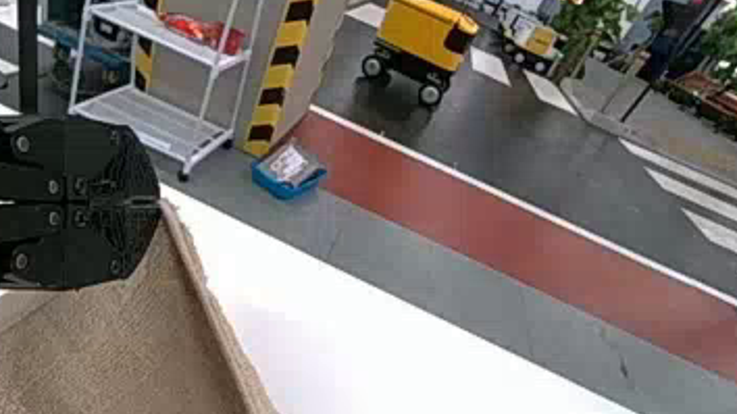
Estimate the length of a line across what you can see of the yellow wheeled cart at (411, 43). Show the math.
Physical size ≈ 72.1 cm
Edges: (378, 28), (459, 65)
Apparent size = sqrt((459 - 378)^2 + (65 - 28)^2) = 89 px
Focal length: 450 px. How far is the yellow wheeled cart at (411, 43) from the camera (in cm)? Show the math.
Depth = focal length * physical size / apparent size = 450 * 72.1 / 89 = 364.6 cm
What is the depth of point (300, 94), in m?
2.37
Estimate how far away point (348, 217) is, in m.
2.00
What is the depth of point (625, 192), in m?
3.74
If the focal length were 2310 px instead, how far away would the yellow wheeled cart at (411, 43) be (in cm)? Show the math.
Depth = focal length * physical size / apparent size = 2310 * 72.1 / 89 = 1871.4 cm
